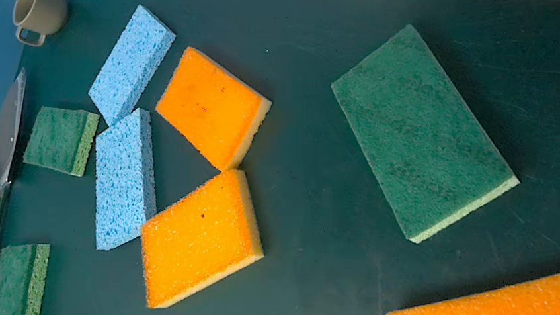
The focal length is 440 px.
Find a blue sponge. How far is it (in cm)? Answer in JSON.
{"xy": [146, 37], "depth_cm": 50.7}
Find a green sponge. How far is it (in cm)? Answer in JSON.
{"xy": [23, 261], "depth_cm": 51.9}
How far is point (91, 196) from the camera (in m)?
0.510
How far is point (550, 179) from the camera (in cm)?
25.1
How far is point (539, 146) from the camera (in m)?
0.259
